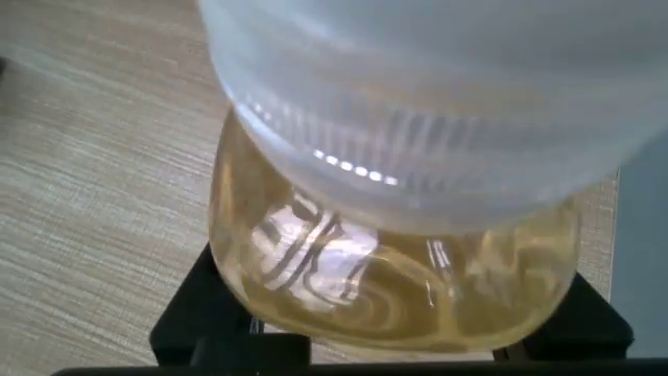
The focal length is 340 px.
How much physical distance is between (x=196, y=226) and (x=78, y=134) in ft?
0.347

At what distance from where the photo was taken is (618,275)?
0.185 meters

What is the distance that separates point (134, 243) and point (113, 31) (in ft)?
0.532

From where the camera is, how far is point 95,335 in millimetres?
179

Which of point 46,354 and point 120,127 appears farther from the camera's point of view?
point 120,127

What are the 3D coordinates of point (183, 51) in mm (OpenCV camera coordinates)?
(-104, -93, 238)

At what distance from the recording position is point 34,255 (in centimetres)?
19.5

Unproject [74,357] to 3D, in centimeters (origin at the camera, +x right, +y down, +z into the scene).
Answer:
(-13.4, 9.0, 17.6)

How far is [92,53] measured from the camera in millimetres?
242

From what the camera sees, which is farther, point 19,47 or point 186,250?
point 19,47

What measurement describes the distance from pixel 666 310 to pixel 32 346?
0.335m

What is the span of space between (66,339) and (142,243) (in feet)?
0.197

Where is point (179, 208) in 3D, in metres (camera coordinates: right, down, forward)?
(-0.090, 0.014, 0.200)

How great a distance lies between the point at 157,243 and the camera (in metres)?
0.194

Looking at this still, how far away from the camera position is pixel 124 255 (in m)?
0.193

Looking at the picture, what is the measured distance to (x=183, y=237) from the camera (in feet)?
0.638

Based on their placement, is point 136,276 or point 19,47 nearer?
point 136,276

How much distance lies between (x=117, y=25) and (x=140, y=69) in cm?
4.7

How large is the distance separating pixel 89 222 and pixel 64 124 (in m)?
0.074

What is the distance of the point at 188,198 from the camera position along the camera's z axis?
0.202 metres

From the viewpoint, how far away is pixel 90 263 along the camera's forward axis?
0.192 meters
